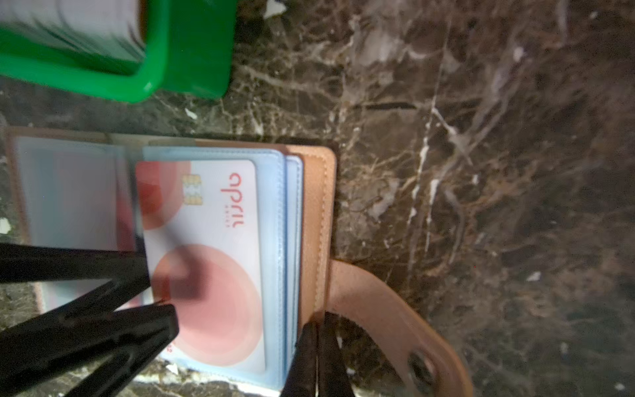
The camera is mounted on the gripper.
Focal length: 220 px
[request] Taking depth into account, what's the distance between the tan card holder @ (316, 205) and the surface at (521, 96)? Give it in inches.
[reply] 2.9
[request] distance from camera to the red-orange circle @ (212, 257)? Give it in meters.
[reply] 0.088
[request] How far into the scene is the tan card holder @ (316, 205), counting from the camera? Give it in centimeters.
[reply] 8.2
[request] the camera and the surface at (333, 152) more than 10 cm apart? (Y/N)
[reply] N
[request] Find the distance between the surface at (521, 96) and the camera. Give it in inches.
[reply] 2.8
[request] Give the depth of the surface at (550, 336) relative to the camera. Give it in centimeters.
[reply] 8.0
